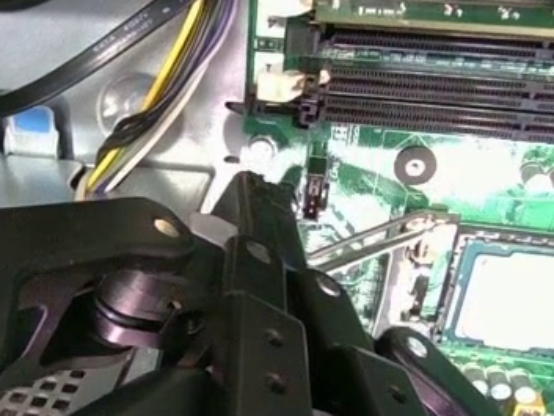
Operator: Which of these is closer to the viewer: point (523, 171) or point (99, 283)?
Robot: Point (99, 283) is nearer the lens.
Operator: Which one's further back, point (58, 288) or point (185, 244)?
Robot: Point (185, 244), it's more distant.
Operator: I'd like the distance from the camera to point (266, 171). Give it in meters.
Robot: That's 0.188 metres.
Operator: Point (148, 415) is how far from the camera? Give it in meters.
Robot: The depth is 0.073 metres.
